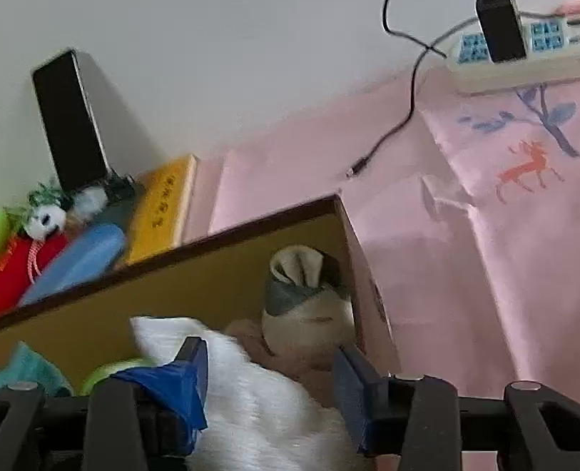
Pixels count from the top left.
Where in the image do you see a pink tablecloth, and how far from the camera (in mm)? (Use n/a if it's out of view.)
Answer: (563,257), 322 mm
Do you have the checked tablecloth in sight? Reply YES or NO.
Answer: NO
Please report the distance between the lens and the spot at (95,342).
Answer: 351 mm
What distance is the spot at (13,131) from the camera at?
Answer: 619 mm
